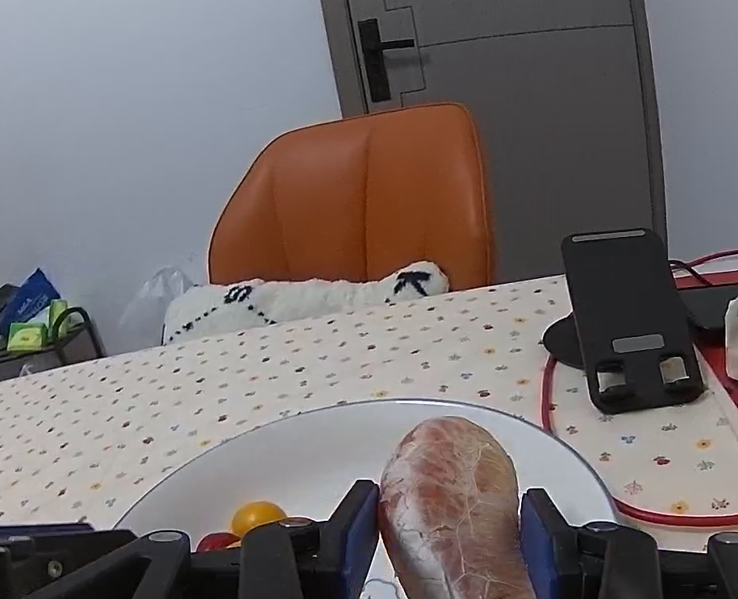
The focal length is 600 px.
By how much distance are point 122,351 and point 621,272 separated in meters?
1.942

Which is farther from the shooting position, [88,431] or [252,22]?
[252,22]

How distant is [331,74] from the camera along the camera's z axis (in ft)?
5.371

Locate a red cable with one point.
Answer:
(702, 520)

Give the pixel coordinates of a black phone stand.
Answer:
[630,313]

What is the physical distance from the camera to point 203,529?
0.838 ft

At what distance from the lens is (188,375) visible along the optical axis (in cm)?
49.1

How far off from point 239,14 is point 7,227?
1.108 m

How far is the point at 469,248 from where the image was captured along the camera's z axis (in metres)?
0.674

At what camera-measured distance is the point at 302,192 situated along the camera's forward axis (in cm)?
89.2

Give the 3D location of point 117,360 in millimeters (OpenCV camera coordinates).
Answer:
(-254, 56, 567)

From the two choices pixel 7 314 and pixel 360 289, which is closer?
pixel 360 289

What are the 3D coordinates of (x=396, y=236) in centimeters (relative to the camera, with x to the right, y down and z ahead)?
(3.6, -8.5, 81.6)

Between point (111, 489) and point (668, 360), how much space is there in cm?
34.2

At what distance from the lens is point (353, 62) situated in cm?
160.5

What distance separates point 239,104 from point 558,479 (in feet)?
5.503

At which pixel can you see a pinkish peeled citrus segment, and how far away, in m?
(460,530), 0.114 m

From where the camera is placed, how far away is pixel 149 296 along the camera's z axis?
1629 mm

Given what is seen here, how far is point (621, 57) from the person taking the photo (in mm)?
1513

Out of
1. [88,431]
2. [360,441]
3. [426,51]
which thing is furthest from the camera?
[426,51]
